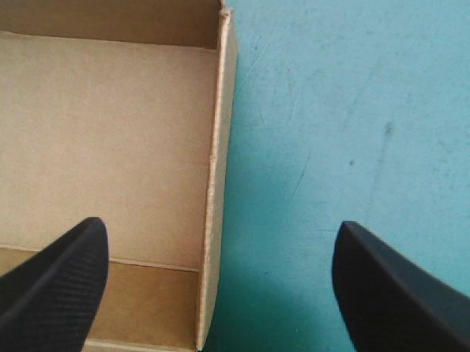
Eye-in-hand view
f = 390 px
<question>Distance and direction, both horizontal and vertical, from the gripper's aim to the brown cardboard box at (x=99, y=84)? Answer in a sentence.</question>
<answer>The move is 9.6 centimetres to the left and 0.7 centimetres up.</answer>
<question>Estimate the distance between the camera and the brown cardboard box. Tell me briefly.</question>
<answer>31.6 centimetres.</answer>
